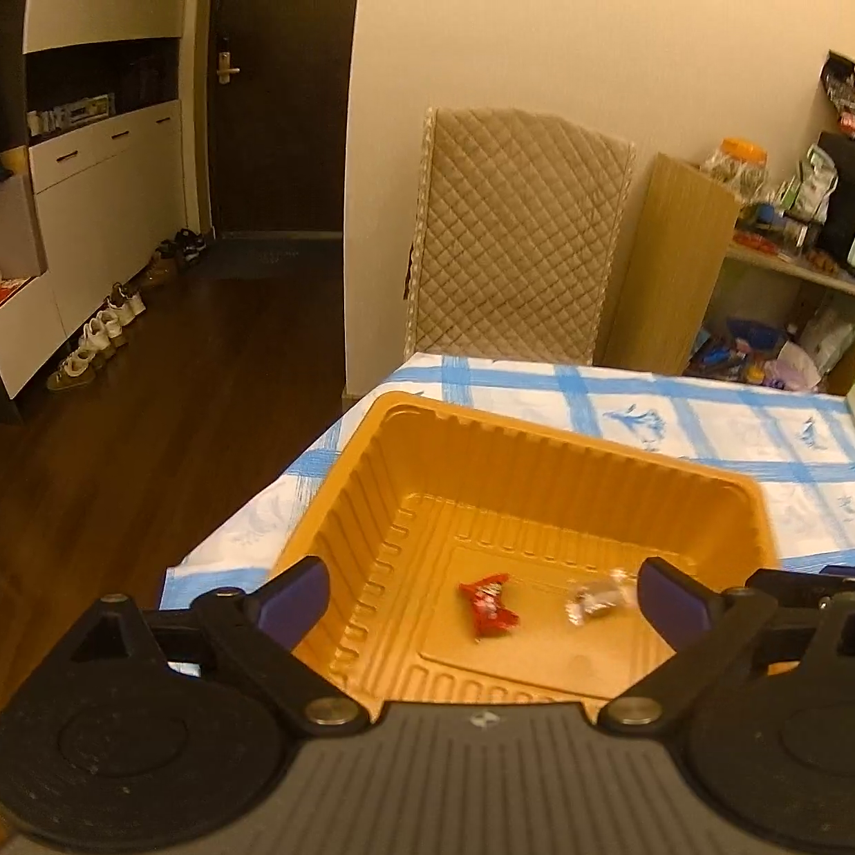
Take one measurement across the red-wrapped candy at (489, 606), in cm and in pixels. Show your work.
Real size ≈ 3.5 cm
Endpoints: (482, 578), (498, 636)
Size in the image = sqrt((498 - 482)^2 + (636 - 578)^2) = 60 px
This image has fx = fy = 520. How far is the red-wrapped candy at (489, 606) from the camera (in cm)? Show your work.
Distance from the camera = focal length * real size / size in the image = 520 * 3.5 / 60 = 30.3 cm
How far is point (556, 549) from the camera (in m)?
0.343
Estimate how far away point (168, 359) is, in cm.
169.0
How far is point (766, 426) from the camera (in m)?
0.495
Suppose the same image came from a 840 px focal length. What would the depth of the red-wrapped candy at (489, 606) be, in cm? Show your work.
Distance from the camera = focal length * real size / size in the image = 840 * 3.5 / 60 = 49.0 cm
